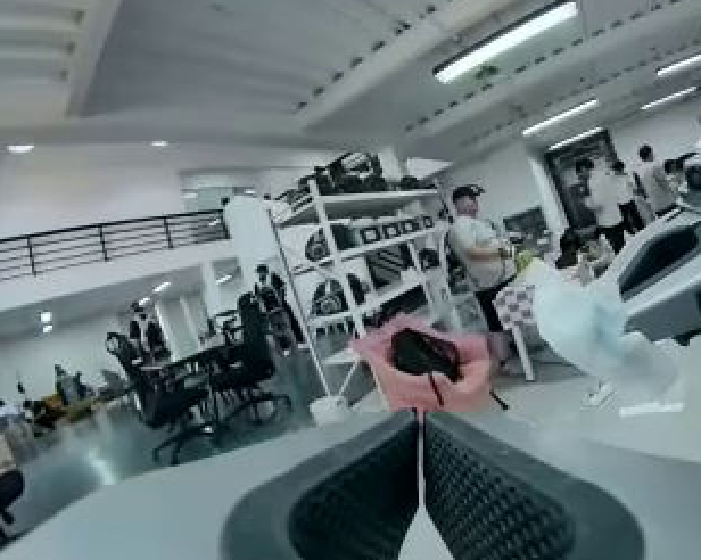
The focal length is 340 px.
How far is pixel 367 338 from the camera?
3273 mm

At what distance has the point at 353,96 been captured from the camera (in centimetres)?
371.9

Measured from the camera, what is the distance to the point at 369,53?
339.8 cm

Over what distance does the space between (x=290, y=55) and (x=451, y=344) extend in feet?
10.99

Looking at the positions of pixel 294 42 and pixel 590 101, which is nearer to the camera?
pixel 294 42

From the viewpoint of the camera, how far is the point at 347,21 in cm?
278.8

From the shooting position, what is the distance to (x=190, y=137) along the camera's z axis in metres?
3.48

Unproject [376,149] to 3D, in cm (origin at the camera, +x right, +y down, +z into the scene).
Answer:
(39.4, -218.3, 548.4)

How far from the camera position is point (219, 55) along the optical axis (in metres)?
2.82

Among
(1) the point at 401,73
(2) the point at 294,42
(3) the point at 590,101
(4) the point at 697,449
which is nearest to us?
(4) the point at 697,449

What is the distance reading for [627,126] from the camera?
18.982ft

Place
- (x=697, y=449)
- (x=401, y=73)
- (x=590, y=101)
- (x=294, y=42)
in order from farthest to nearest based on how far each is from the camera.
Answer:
(x=590, y=101) > (x=401, y=73) > (x=294, y=42) > (x=697, y=449)

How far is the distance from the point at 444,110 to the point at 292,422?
527.4cm

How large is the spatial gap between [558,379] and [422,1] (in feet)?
13.48

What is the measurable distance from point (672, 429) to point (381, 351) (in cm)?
246.3

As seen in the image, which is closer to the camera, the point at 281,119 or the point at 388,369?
the point at 388,369

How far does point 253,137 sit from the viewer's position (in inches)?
157.39

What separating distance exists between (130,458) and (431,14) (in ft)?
20.40

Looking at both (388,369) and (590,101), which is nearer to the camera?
(388,369)

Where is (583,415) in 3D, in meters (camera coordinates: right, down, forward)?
(1.897, 1.209, 2.426)

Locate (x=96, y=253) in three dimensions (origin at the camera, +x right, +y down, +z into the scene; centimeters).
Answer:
(-701.0, -54.5, 875.1)

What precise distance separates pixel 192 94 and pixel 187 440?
400.0cm

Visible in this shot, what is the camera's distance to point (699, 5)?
245.5 cm
